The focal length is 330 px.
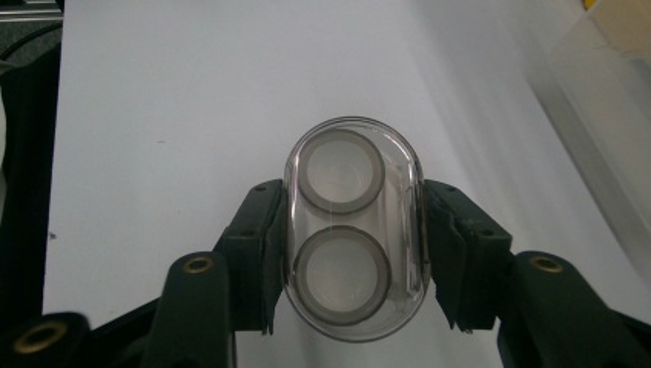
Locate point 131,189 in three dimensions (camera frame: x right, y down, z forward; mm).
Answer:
(-84, 2, 144)

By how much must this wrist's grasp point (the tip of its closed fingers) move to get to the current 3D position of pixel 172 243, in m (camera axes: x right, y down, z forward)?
(-0.072, 0.018, 0.025)

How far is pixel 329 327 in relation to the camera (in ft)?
0.27

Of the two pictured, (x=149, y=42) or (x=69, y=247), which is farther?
(x=149, y=42)

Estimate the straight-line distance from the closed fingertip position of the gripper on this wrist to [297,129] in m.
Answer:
0.07

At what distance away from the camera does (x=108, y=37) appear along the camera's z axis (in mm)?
176

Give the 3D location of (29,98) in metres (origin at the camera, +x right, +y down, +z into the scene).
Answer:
(-0.142, -0.041, 0.160)

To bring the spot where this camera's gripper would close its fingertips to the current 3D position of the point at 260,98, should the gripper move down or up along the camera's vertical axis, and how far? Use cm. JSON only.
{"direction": "up", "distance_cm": 5.0}

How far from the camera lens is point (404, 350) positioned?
13.2cm

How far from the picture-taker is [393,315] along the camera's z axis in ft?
0.28

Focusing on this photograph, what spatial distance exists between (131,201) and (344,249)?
0.344ft

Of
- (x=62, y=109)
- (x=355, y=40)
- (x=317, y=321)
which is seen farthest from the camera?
(x=355, y=40)

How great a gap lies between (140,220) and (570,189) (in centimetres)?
21.0

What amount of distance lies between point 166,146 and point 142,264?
0.179ft

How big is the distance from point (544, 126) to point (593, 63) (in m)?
0.04

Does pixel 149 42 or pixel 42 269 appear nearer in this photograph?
pixel 42 269

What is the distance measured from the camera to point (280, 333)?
12.9 cm

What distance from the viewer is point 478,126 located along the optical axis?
0.18 m

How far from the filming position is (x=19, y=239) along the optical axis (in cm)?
13.4

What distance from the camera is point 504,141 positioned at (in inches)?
7.14

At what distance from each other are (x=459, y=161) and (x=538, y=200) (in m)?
0.04

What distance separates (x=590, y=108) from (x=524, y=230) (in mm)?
70

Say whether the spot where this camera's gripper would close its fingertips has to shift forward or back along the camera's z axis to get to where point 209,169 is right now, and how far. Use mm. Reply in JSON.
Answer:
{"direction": "forward", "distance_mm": 40}

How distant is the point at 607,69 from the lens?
15.2cm

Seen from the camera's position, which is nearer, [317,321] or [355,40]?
[317,321]

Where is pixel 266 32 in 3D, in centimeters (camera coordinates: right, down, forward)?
(-3.4, -8.7, 19.2)

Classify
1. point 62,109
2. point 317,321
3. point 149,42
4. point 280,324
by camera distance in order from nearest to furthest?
point 317,321, point 280,324, point 62,109, point 149,42
